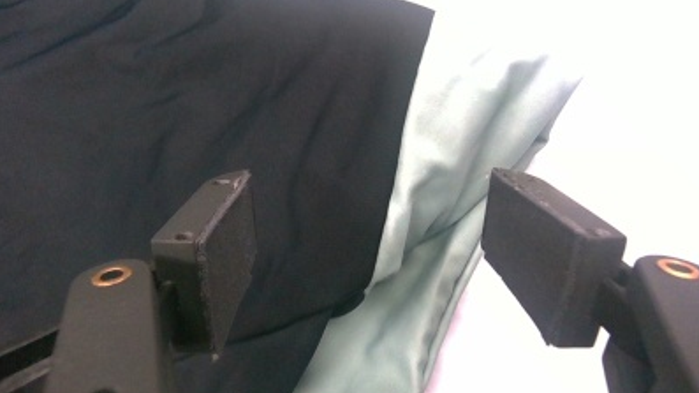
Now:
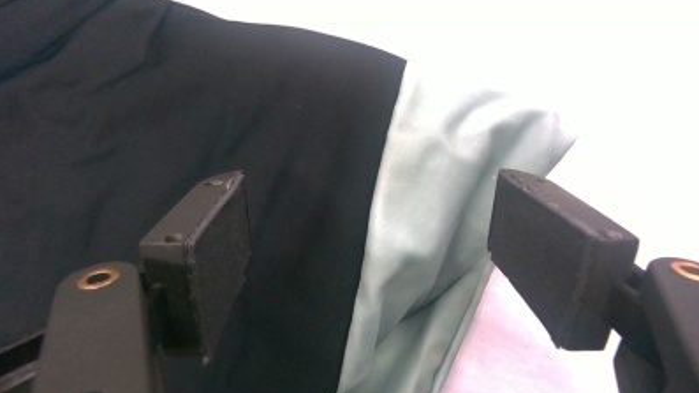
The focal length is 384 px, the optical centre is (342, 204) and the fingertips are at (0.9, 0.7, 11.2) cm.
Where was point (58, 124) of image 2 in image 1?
[128, 72]
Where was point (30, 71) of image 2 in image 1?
[104, 28]
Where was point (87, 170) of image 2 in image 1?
[150, 112]
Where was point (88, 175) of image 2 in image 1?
[152, 117]
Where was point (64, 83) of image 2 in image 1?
[132, 38]
